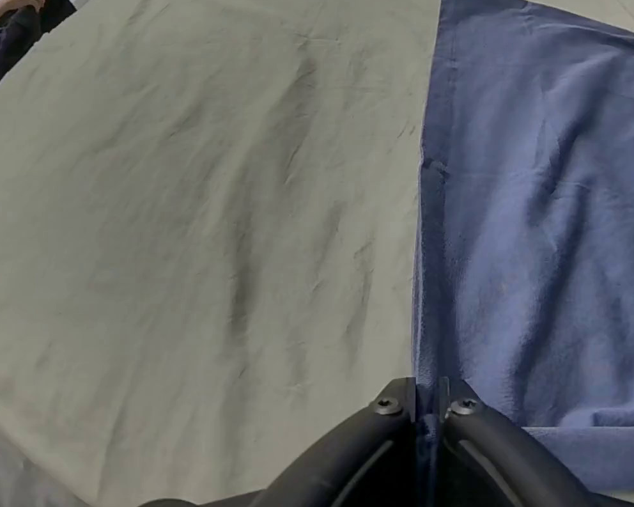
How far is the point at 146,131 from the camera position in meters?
0.285

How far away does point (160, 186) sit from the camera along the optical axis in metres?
0.249

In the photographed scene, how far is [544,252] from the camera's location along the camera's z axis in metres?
0.162

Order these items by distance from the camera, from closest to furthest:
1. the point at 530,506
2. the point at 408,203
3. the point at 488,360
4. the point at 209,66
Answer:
the point at 530,506
the point at 488,360
the point at 408,203
the point at 209,66

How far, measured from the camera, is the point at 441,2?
1.017 ft

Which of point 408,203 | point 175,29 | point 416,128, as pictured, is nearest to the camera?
point 408,203

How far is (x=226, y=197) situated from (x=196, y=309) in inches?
2.91

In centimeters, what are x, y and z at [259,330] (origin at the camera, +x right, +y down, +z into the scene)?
(-3.1, 3.9, 18.6)

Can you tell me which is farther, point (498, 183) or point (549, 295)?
point (498, 183)

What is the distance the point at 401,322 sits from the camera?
0.570 ft

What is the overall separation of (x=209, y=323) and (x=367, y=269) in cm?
9.0

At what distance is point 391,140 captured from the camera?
232 millimetres

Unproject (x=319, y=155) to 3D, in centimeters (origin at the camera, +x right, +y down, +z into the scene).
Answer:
(0.0, -6.4, 23.6)

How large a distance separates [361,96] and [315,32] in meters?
0.123

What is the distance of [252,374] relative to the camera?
0.576 ft

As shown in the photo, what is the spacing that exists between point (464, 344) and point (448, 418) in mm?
79

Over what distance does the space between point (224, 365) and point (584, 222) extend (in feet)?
0.698

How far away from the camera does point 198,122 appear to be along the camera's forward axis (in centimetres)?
27.6

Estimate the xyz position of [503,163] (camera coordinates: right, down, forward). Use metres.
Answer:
(0.114, -0.056, 0.201)

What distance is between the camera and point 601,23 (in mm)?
265

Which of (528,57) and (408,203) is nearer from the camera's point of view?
(408,203)

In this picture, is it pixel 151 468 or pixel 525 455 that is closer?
pixel 525 455

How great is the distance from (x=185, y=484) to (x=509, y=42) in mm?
406
